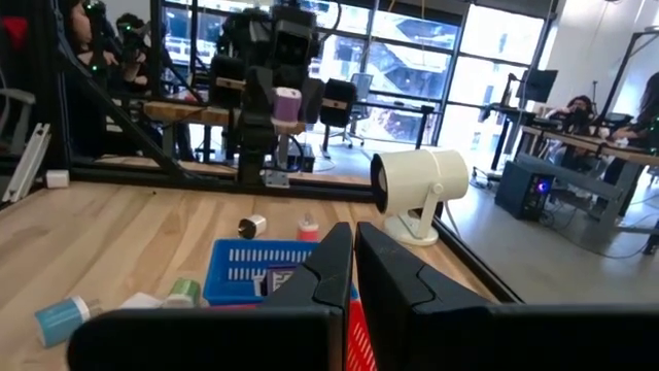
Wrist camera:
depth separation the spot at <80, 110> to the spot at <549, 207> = 2.5 meters
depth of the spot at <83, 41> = 1.6 meters
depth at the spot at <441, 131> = 4.5 meters
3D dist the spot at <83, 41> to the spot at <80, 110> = 1.3 meters
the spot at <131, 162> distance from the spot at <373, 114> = 3.8 meters
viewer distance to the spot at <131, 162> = 0.7 meters
